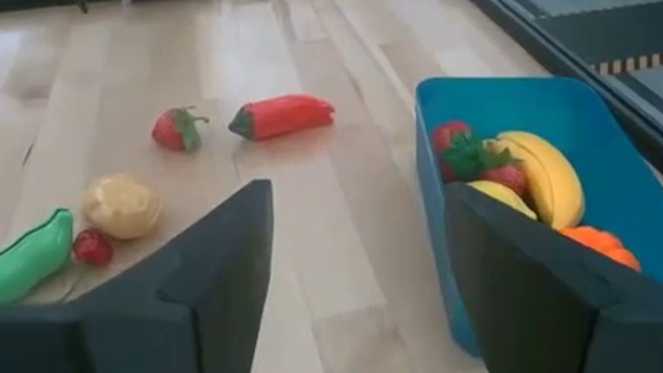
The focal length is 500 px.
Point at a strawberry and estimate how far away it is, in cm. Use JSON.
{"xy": [175, 132], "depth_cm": 39.4}
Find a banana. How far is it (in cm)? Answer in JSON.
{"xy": [554, 189], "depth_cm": 32.6}
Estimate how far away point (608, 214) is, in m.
0.314
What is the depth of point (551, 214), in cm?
31.9
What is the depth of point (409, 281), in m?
0.309
